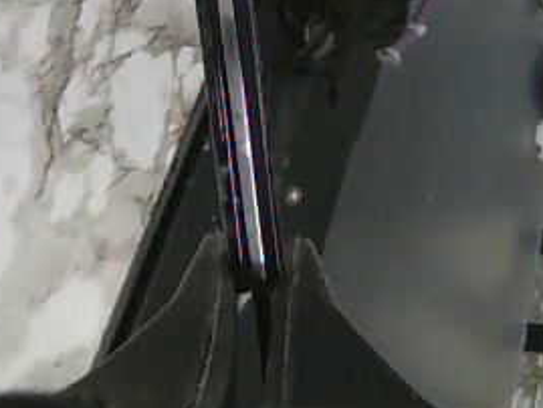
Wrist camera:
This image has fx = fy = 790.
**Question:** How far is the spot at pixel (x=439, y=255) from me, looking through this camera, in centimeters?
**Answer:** 64 centimeters

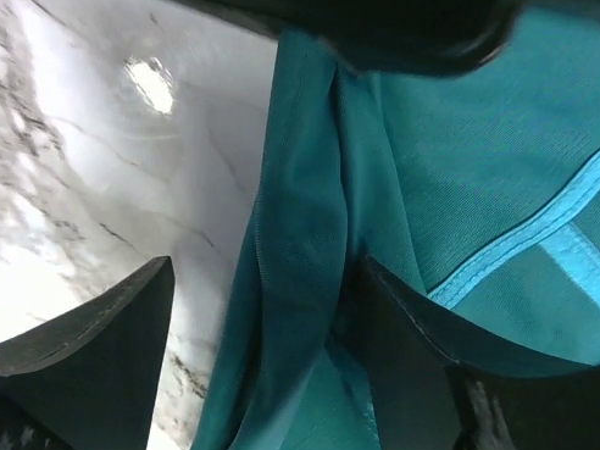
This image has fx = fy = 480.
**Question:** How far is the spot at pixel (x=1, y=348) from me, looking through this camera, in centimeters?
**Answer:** 8 centimeters

